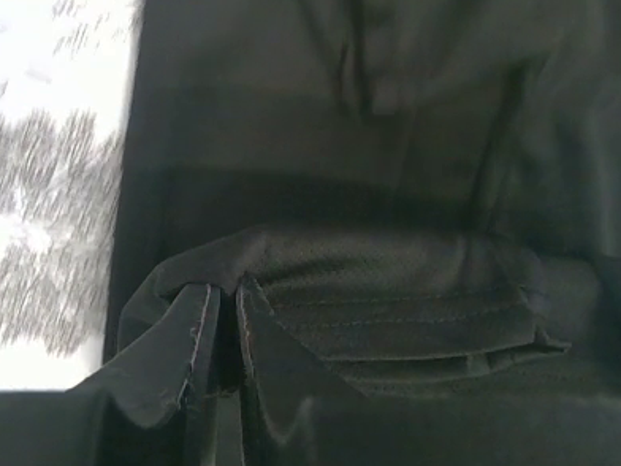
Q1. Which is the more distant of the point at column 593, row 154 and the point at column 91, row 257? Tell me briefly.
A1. Probably the point at column 593, row 154.

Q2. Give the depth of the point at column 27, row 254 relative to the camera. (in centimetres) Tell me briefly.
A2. The camera is 20.1 cm from the point at column 27, row 254.

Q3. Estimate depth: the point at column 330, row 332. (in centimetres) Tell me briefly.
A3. Close to 24.1 cm.

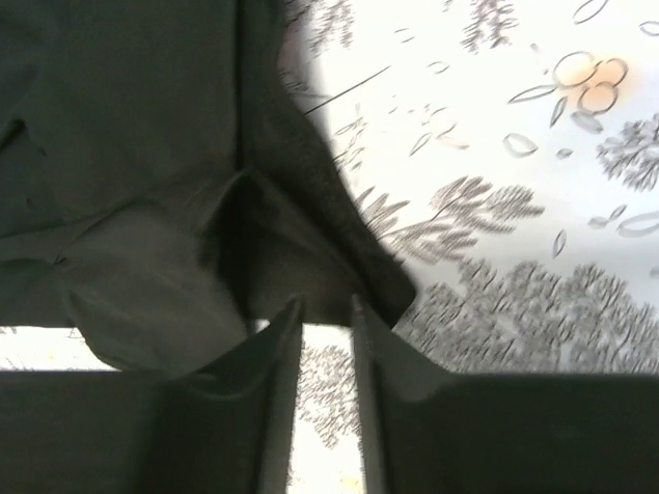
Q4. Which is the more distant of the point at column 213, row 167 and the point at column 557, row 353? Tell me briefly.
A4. Probably the point at column 213, row 167.

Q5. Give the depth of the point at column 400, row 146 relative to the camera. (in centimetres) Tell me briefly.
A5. The camera is 13.7 cm from the point at column 400, row 146.

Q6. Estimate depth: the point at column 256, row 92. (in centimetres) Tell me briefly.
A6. Close to 15.7 cm.

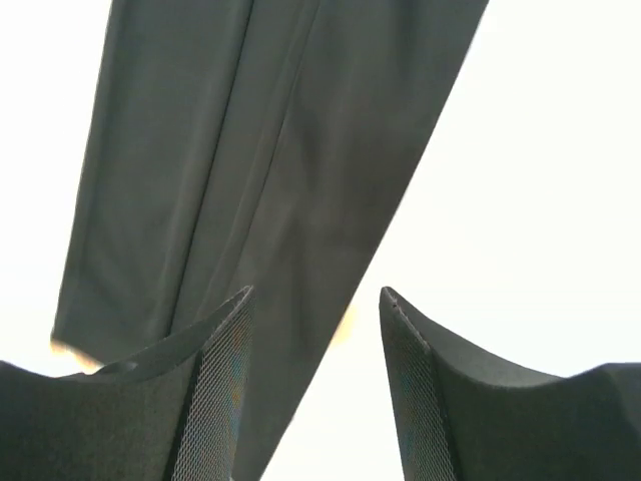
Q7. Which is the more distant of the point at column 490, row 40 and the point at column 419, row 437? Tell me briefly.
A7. Probably the point at column 490, row 40.

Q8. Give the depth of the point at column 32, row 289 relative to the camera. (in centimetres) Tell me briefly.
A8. The camera is 35.7 cm from the point at column 32, row 289.

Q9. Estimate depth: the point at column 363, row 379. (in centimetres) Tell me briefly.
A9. Close to 26.0 cm.

